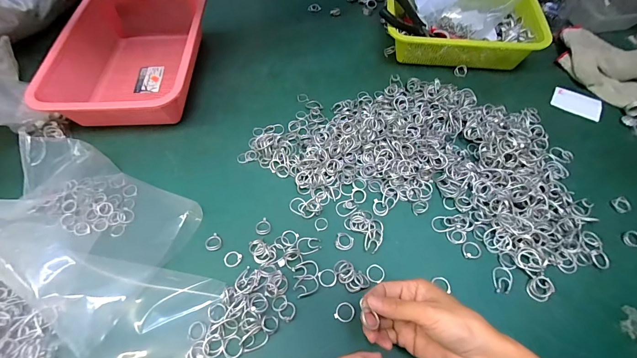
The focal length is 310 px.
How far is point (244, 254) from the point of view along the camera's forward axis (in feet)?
1.320

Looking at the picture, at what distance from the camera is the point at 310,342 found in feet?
1.171

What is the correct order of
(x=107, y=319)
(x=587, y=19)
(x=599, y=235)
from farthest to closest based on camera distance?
(x=587, y=19), (x=599, y=235), (x=107, y=319)

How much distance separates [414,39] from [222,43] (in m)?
0.368

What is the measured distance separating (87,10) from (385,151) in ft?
1.859

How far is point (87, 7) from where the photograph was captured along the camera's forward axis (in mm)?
549

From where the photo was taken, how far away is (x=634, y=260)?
15.31 inches

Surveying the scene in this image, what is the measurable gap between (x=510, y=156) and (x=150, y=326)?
0.519 m

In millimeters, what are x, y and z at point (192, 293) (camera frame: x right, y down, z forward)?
(-150, 137, 376)

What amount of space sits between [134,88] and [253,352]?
19.19 inches

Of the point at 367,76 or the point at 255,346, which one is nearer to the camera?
the point at 255,346

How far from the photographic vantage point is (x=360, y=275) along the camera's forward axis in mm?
387

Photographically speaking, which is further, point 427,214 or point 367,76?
point 367,76

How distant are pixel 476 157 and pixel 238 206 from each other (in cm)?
36.0

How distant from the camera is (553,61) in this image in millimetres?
600

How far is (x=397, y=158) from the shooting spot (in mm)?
457

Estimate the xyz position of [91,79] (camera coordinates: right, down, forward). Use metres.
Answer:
(-0.402, -0.177, 0.557)

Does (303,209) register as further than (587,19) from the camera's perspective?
No

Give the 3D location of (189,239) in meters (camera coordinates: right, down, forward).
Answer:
(-0.170, 0.080, 0.414)

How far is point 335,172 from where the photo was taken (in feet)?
1.516

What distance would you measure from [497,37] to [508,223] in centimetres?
36.5

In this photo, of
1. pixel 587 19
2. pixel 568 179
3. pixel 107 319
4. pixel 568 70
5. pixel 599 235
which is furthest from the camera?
pixel 587 19

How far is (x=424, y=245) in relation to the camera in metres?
0.409
